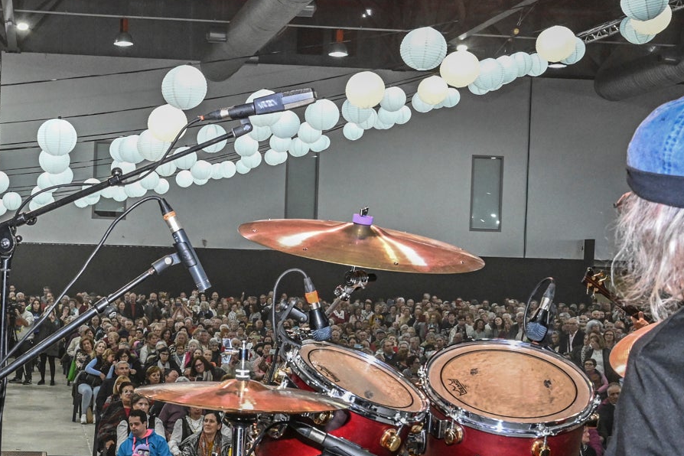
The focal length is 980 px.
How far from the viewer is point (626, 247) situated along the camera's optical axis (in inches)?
60.1

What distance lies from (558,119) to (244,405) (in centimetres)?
1855

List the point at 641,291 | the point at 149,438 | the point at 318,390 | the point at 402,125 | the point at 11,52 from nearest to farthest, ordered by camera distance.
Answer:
the point at 641,291
the point at 318,390
the point at 149,438
the point at 11,52
the point at 402,125

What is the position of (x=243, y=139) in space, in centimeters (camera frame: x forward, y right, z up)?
(1215, -123, 109)

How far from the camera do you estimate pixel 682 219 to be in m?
1.46

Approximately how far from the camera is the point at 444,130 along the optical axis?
64.6 ft

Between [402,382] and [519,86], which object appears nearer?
[402,382]

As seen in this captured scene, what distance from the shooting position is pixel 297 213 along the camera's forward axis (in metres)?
18.7

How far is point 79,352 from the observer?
39.9 ft

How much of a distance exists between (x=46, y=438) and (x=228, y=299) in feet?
27.0

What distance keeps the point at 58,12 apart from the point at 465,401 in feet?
41.6

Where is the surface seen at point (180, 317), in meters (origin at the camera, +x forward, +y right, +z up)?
(14.86, -2.48, -1.39)

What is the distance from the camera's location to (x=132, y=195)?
16260mm

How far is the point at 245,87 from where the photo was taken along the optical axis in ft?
57.7

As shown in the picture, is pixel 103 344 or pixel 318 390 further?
pixel 103 344

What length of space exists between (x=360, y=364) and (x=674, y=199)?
6.21 ft

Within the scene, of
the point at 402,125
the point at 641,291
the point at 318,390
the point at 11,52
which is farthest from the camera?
the point at 402,125

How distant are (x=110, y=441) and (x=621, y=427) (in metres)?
6.98

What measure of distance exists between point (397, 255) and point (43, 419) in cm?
946

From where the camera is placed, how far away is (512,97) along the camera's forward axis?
1996cm

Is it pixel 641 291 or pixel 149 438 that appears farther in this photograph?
pixel 149 438

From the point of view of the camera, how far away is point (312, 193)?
18922 millimetres

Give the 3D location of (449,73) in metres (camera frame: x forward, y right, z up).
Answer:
(7.53, 0.75, 1.12)
